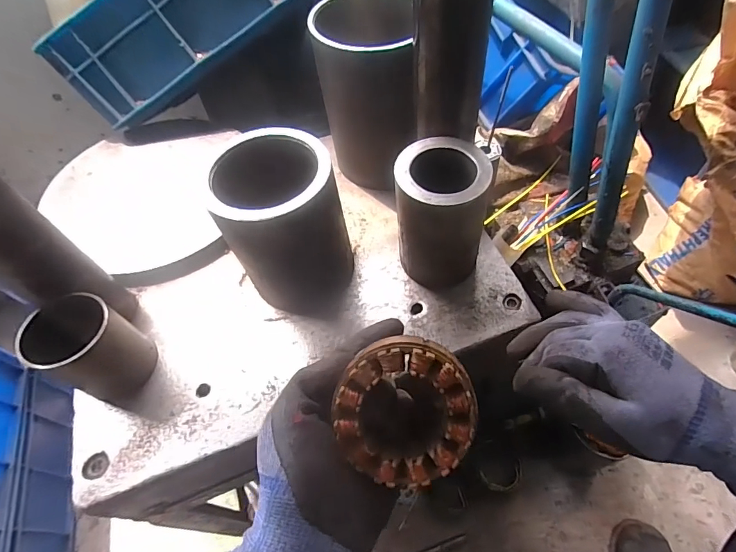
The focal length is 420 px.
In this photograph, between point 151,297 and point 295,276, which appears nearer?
point 295,276

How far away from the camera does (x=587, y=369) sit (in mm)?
261

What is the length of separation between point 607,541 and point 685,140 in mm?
926

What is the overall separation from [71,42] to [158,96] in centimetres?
9.9

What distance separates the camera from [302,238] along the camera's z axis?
0.378m

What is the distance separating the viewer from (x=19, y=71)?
78.7cm

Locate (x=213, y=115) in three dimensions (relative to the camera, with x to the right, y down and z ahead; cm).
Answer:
(-23.7, -25.1, 68.9)

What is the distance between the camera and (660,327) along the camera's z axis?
86.9cm

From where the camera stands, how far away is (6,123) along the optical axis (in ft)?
2.792

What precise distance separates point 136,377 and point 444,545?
0.559 meters

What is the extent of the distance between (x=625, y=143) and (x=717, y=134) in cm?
32.3

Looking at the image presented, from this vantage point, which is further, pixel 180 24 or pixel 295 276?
pixel 180 24

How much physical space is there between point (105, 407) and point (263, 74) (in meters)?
0.486

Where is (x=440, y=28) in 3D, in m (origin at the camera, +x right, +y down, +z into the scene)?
(0.059, -0.198, 0.332)

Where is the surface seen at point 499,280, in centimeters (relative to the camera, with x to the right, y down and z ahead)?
(14.9, 0.5, 45.7)

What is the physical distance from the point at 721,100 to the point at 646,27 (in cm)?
38.5

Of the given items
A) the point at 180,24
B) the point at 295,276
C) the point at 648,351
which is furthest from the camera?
the point at 180,24

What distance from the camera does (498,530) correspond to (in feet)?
2.270

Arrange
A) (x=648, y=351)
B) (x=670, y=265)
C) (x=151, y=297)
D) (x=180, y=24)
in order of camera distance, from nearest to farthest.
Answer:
(x=648, y=351)
(x=151, y=297)
(x=180, y=24)
(x=670, y=265)

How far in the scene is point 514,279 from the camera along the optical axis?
454mm

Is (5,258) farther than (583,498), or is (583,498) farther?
(583,498)

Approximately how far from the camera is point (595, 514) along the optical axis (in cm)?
68.7

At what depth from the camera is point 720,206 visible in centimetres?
64.8
